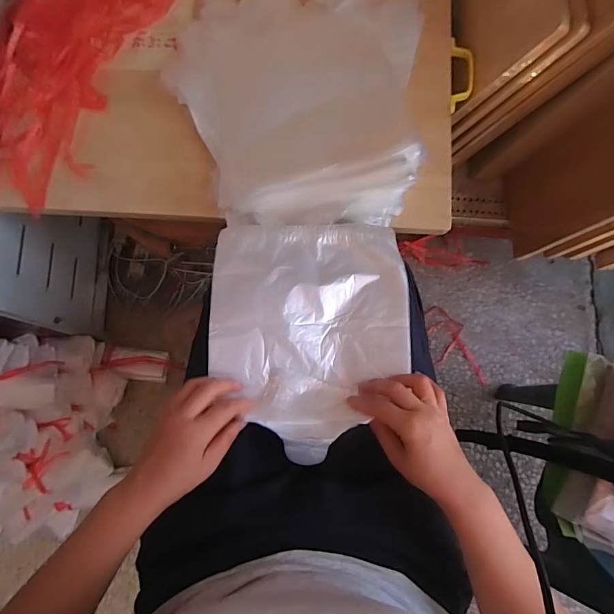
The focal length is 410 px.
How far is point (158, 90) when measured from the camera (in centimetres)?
62.9

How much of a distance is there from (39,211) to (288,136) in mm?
370

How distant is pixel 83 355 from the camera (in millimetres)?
842

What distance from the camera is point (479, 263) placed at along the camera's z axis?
38.64 inches

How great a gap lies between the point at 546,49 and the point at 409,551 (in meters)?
0.658

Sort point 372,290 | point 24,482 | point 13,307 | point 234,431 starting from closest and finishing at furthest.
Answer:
point 234,431 → point 372,290 → point 13,307 → point 24,482

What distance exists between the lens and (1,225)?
0.668 metres

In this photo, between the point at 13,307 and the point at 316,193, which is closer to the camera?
the point at 316,193

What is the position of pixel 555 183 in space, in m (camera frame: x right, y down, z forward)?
(0.423, -0.207, 0.710)

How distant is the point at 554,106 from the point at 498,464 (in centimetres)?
67.6

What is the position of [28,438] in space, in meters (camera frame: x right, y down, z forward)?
(-0.543, 0.258, 0.783)

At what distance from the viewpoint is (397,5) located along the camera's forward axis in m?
0.629

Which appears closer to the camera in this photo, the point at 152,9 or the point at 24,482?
the point at 152,9

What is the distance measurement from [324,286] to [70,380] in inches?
25.15

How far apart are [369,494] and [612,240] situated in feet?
2.045

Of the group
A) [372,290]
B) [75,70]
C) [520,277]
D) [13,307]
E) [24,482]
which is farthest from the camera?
[520,277]

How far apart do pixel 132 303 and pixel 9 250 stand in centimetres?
29.3

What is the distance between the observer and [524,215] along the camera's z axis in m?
0.772

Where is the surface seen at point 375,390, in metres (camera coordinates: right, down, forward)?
(0.076, 0.094, 0.446)

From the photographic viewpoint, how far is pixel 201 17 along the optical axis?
0.648 metres

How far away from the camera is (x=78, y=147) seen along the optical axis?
0.622m

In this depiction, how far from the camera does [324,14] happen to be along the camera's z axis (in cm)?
62.1
